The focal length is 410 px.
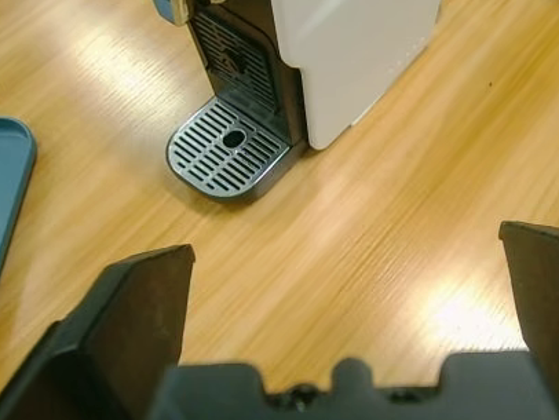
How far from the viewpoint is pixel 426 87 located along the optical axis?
0.391m

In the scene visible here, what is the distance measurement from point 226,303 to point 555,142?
319 mm

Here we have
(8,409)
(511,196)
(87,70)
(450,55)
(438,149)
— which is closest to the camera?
(8,409)

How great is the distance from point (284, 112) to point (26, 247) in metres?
0.231

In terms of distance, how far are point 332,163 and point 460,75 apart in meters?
0.157

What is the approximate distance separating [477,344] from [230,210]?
22.4 centimetres

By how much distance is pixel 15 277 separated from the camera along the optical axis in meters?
0.349

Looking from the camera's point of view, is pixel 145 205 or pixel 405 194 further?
pixel 145 205

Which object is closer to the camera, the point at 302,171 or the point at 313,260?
the point at 313,260

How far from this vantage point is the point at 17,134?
0.411 meters

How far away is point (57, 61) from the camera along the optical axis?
452 millimetres

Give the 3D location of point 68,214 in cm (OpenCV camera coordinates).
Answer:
(-17.0, 0.6, 37.1)

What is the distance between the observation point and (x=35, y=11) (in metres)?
0.488

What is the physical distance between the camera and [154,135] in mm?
398

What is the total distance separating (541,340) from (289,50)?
220mm

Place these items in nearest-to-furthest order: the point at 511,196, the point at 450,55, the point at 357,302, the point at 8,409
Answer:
the point at 8,409, the point at 357,302, the point at 511,196, the point at 450,55

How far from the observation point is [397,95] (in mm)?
390

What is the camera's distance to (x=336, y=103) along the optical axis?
33.5cm

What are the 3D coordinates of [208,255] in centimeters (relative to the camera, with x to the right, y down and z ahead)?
(-5.6, 3.7, 33.8)

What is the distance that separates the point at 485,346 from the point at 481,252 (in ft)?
0.249

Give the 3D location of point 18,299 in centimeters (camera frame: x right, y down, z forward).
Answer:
(-19.7, 7.0, 34.0)

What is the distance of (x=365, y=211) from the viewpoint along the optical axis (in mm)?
338

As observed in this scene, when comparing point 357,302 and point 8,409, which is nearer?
point 8,409
